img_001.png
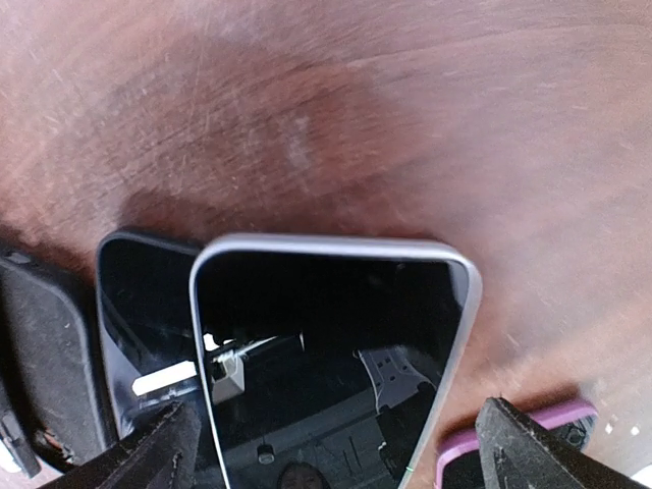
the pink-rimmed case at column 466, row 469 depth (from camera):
108 millimetres
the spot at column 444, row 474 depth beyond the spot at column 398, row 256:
23 millimetres
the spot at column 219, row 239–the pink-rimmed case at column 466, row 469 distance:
124 millimetres
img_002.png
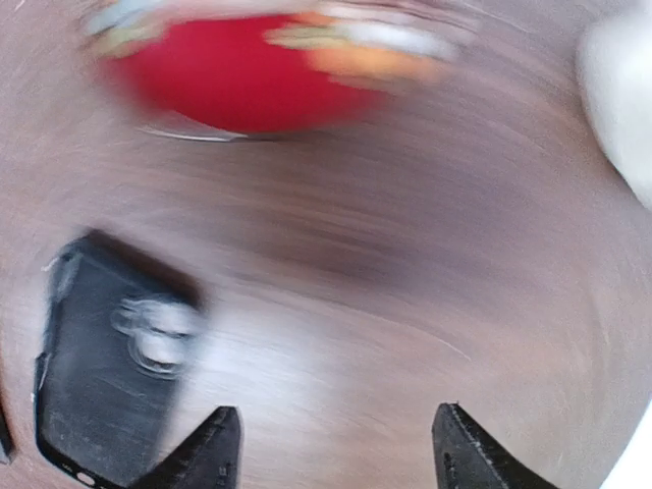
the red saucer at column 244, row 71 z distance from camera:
117 millimetres
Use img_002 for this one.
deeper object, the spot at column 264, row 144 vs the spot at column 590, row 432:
The spot at column 590, row 432
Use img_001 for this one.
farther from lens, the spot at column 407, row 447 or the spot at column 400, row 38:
The spot at column 407, row 447
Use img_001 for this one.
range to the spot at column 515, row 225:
87 millimetres
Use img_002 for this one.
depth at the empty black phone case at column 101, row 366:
136 millimetres
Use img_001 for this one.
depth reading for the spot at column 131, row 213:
90 millimetres
